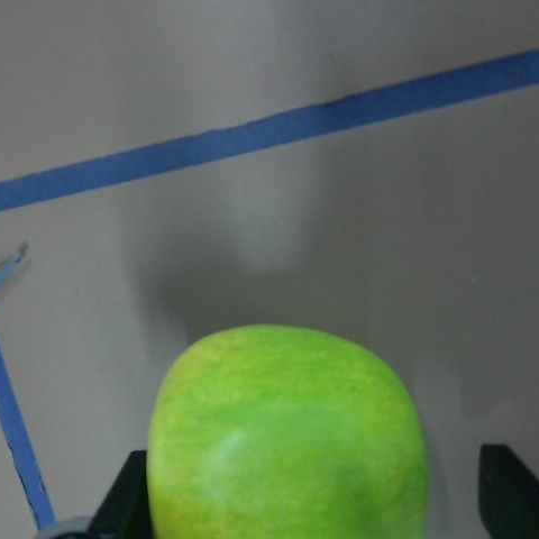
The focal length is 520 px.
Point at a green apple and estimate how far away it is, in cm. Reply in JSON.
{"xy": [285, 431], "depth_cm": 14.1}
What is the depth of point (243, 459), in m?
0.140
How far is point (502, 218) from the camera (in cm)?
16.3
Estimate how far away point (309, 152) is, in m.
0.166
